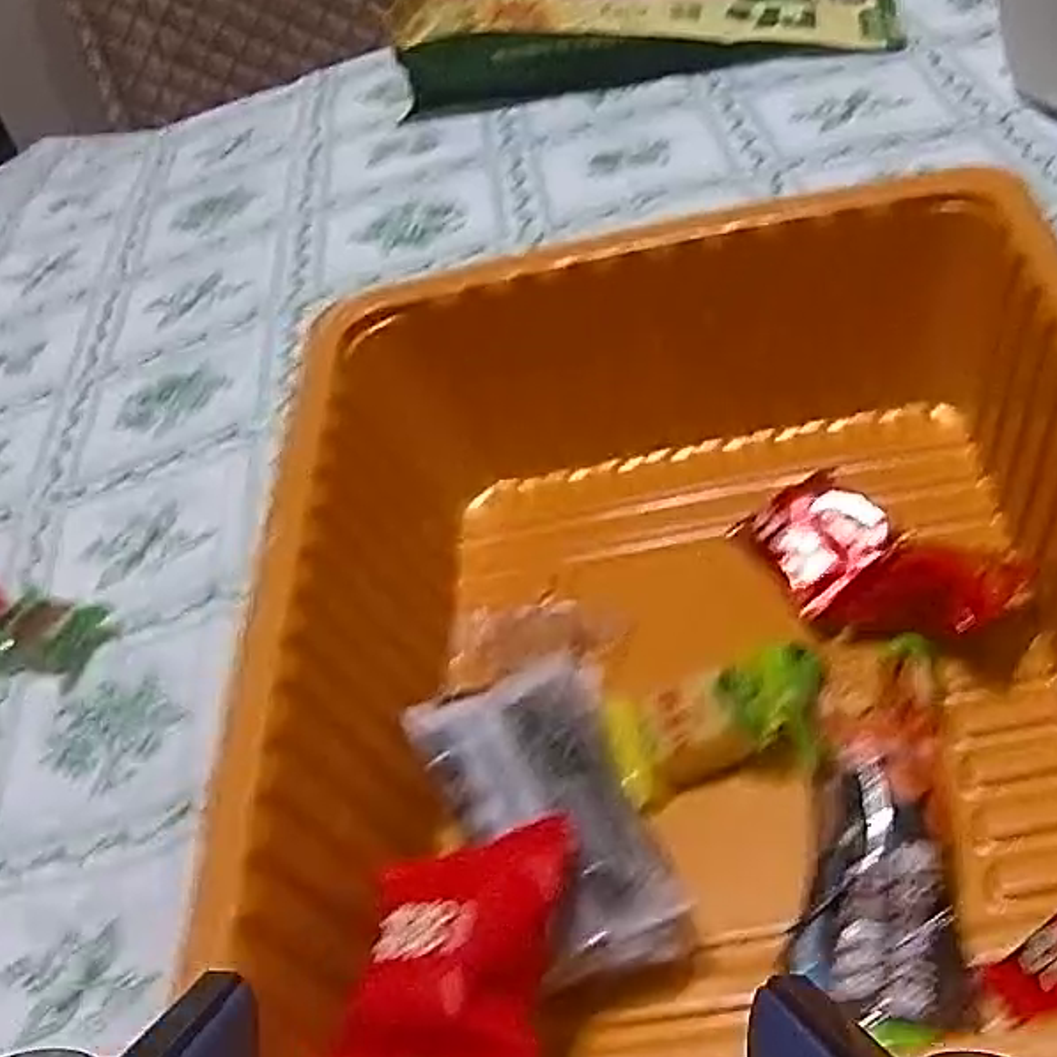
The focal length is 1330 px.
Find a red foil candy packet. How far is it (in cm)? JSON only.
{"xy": [441, 997], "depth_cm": 24.3}
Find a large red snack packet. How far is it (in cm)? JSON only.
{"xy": [856, 574], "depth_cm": 32.3}
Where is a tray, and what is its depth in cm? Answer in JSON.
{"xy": [560, 422], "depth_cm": 39.3}
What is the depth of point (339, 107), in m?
0.67
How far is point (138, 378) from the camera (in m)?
0.53
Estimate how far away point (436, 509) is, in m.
0.39
